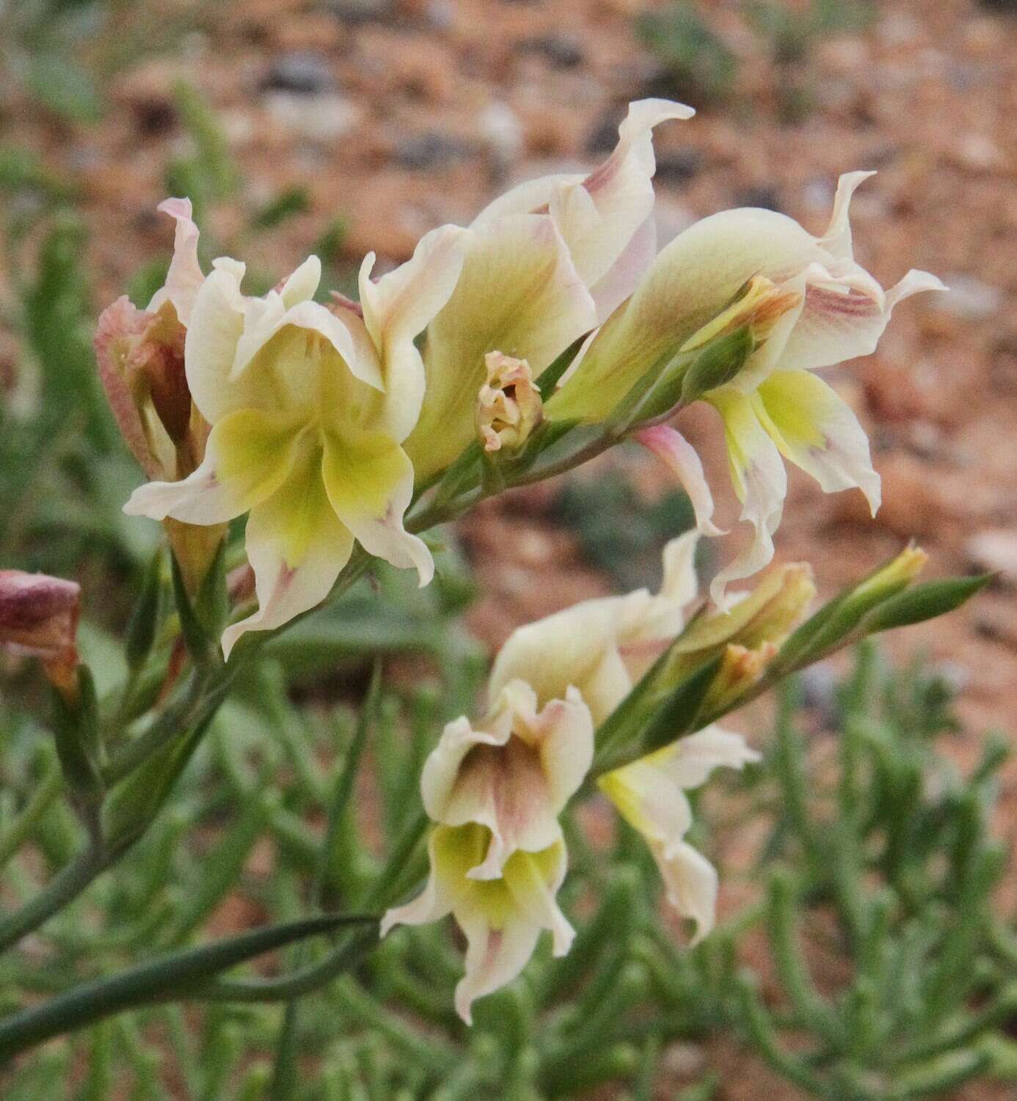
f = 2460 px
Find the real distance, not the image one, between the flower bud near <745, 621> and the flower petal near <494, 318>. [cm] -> That's roughly 5.7 cm.
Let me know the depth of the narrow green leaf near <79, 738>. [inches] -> 11.4 in or so.
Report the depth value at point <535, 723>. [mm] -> Somewhere near 289 mm.
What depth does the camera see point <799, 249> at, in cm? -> About 27.4 cm.
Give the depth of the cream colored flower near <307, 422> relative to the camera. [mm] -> 272 mm.
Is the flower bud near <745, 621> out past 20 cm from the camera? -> Yep.
